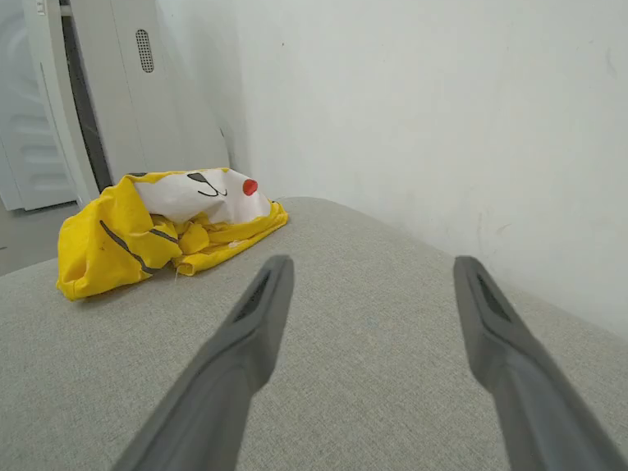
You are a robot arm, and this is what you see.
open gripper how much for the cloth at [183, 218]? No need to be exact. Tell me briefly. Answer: The real width of the cloth at [183, 218] is roughly 9 centimeters.
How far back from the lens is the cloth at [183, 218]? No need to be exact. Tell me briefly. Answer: The estimated depth of the cloth at [183, 218] from the camera is 41 centimeters.
